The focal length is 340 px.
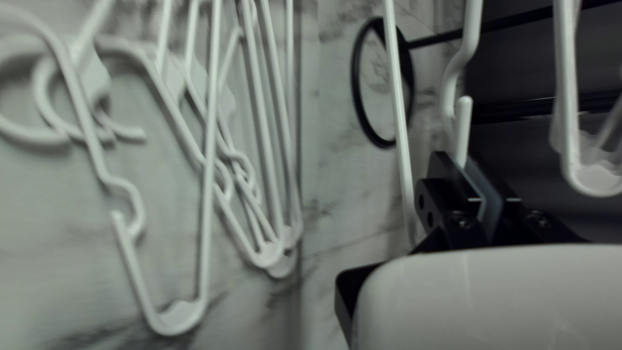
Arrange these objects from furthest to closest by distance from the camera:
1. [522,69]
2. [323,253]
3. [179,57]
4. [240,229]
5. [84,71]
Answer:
1. [522,69]
2. [323,253]
3. [240,229]
4. [179,57]
5. [84,71]

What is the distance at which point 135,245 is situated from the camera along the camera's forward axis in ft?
0.680

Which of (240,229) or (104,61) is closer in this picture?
(104,61)

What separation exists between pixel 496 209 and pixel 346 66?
271 mm

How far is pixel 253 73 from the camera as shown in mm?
274

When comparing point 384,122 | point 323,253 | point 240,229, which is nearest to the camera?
point 240,229

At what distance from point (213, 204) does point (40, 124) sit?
4.24 inches

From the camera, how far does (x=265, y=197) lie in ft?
0.905

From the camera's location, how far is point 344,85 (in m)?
0.351

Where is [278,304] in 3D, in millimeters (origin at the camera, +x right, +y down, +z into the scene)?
(-28, 103, 281)

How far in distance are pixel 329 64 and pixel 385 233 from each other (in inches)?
7.63

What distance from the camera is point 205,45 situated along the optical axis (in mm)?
246

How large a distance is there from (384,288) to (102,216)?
18.4 centimetres

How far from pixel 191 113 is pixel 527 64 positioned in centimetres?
76.3

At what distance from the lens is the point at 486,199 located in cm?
11.8

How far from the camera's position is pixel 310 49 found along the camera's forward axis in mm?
320

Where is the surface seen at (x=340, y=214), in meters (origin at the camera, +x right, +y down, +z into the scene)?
(0.028, 0.035, 0.337)

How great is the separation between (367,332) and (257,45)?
0.848 ft

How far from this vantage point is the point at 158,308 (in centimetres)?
21.6

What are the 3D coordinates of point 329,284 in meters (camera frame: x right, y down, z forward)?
(0.016, 0.099, 0.322)

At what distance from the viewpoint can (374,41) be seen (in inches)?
15.35

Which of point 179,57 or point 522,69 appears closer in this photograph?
point 179,57

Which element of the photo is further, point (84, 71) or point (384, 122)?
point (384, 122)
